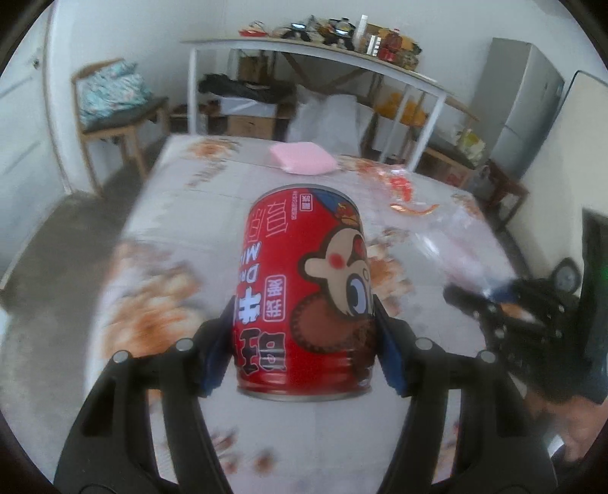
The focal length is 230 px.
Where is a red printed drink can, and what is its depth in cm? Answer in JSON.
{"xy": [304, 296], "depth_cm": 8.3}
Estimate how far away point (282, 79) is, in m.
1.697
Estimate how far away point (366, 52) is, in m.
0.933
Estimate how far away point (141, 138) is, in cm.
117.0
